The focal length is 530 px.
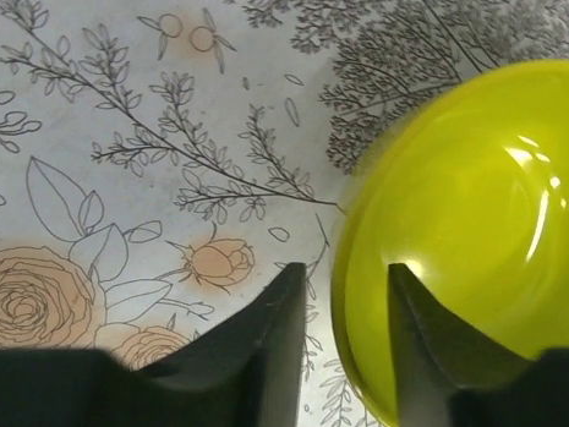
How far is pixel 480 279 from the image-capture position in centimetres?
17.4

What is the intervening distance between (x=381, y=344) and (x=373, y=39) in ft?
0.302

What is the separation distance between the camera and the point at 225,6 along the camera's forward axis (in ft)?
0.492

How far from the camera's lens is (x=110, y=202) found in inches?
6.27

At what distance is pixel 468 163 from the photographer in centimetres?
15.9

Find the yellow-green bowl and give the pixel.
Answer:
(521, 209)

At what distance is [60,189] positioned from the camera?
15.6 centimetres

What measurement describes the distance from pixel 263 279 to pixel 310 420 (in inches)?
2.32

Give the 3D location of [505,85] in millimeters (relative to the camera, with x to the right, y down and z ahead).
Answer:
(55, -32, 124)

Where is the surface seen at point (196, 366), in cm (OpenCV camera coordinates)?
(-1.2, 2.1, 7.6)

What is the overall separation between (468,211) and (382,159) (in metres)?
0.063

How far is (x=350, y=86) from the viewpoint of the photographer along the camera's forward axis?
163mm

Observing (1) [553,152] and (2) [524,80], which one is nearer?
(2) [524,80]

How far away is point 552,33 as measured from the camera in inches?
6.73

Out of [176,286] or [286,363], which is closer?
[286,363]

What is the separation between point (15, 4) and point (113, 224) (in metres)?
0.062

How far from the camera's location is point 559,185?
0.534ft
